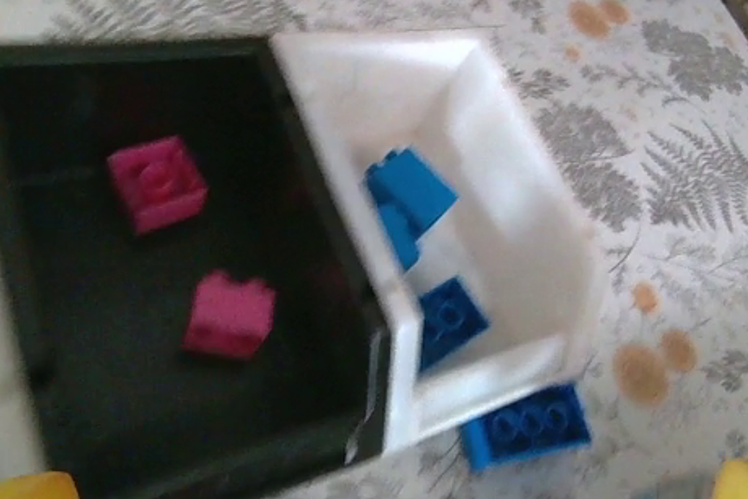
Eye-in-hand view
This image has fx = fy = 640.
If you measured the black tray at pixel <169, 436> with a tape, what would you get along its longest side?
17.8 cm

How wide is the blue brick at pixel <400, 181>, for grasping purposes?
4.0 cm

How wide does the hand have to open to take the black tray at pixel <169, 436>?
11.4 cm

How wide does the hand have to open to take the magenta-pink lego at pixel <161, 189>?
3.4 cm

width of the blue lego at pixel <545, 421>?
2.7 cm

